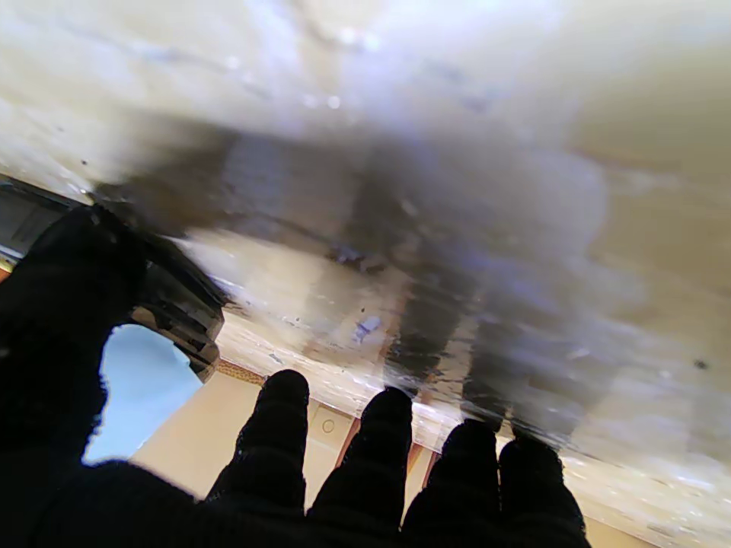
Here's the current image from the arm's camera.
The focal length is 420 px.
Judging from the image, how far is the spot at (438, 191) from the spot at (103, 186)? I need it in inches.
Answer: Around 2.9 in, point to point.
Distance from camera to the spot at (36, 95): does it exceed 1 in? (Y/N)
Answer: Y
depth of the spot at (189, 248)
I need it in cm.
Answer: Approximately 10.1 cm.
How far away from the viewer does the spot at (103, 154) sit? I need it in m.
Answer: About 0.069 m from the camera.
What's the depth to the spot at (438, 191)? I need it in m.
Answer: Roughly 0.044 m.
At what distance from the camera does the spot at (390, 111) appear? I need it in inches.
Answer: About 1.4 in.
